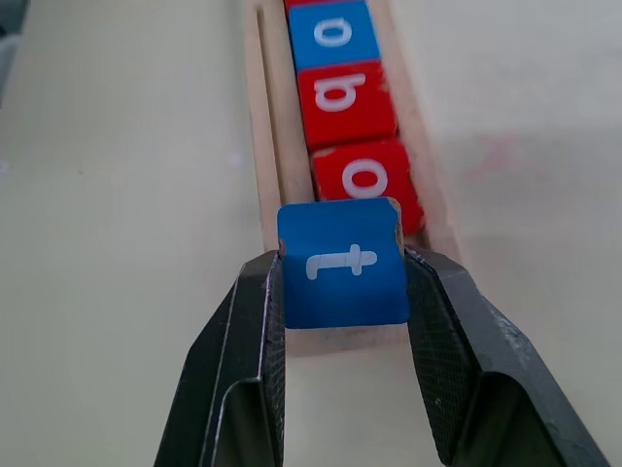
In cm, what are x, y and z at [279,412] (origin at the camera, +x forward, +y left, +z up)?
(6.8, 0.5, -3.2)

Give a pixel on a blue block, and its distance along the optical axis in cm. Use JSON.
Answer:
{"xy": [332, 33], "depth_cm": 14.2}

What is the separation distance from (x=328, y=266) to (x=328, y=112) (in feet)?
0.198

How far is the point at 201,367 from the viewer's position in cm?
6.0

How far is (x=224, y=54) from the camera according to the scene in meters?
0.150

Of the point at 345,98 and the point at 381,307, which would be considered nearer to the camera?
the point at 381,307

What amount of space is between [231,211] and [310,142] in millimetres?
34

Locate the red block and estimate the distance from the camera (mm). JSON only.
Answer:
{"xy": [368, 179], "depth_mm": 121}

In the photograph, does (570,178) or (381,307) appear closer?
(381,307)

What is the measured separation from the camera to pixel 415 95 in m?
0.132

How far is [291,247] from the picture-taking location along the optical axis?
0.317ft

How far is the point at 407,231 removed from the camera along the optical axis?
11.6cm

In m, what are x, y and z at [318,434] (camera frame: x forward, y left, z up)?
(0.096, -0.003, -0.051)

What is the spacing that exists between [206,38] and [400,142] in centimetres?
9.2

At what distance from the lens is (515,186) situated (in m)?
0.126

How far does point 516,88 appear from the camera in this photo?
0.465ft

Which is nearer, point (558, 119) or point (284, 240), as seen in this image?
point (284, 240)

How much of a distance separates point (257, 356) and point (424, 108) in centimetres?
11.3

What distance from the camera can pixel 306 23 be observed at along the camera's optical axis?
5.69 inches
